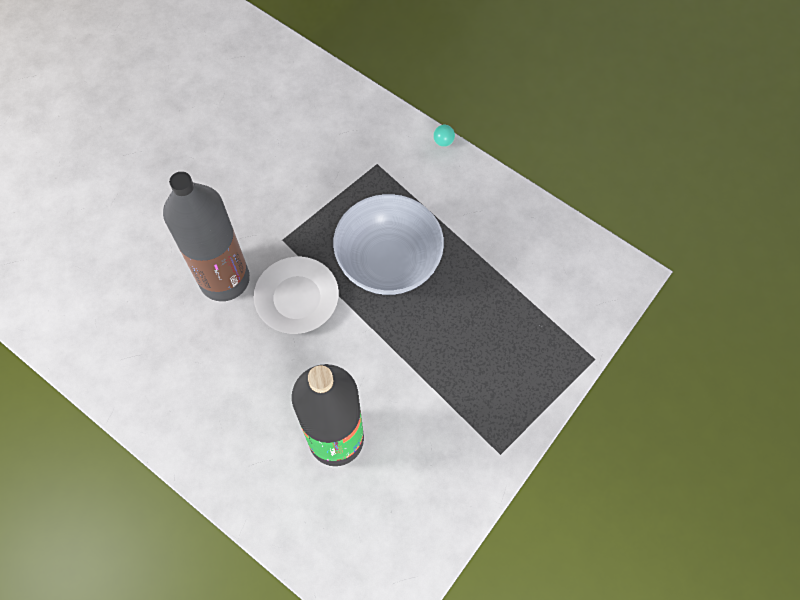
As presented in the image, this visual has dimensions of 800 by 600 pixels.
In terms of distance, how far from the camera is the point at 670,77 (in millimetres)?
2737

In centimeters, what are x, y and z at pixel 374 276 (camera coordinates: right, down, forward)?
(-4.4, -4.0, 136.7)

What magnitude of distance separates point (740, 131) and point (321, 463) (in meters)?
2.056

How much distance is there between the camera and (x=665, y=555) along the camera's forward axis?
2.103m

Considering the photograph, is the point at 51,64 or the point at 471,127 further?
the point at 471,127

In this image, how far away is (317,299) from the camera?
4.428 ft

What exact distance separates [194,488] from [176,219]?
0.416 m

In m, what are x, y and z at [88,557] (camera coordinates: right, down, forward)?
(-0.817, 0.675, 2.086)

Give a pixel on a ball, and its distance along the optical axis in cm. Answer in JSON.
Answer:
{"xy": [444, 135], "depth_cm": 144.8}

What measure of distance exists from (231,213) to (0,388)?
1.259 metres

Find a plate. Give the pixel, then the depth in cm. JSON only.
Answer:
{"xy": [296, 295], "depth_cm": 135.2}

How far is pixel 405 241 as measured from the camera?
1394 millimetres

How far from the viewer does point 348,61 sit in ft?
9.024

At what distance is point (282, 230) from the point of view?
1407 mm

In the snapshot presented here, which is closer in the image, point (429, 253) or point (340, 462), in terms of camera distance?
point (340, 462)

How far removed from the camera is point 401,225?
1394mm

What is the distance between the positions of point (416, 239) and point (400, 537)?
50.1 cm

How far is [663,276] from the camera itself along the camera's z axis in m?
1.379
